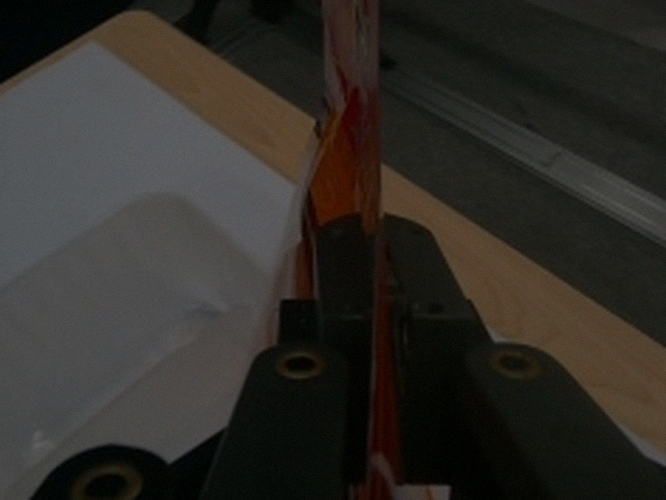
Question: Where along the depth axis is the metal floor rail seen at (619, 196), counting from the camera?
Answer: Approx. 1.18 meters.

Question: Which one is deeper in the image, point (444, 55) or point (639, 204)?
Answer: Point (444, 55).

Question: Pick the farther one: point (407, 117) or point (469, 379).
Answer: Point (407, 117).

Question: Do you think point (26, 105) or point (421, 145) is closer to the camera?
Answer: Point (26, 105).

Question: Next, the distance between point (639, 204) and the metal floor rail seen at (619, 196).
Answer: Approx. 0.04 meters.

